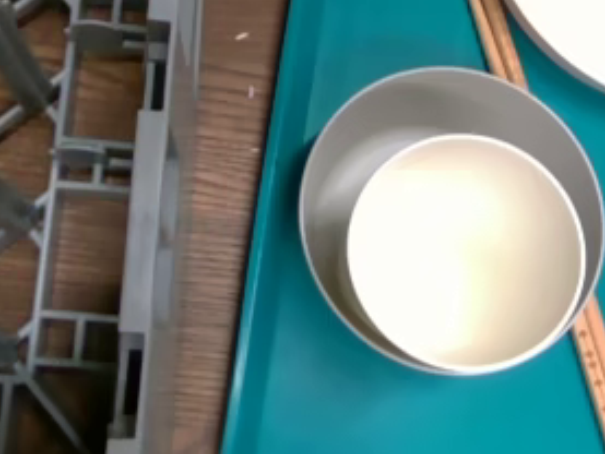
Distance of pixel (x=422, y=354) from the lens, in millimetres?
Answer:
I'd say 223 millimetres.
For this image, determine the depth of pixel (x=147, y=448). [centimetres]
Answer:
Around 20.9 centimetres.
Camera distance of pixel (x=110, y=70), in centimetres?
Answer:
Depth: 30.9 centimetres.
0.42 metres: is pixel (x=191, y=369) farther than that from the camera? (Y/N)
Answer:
N
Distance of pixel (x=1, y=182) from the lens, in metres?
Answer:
Estimated at 0.229 metres.
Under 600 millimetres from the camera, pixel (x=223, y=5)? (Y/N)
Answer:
Y
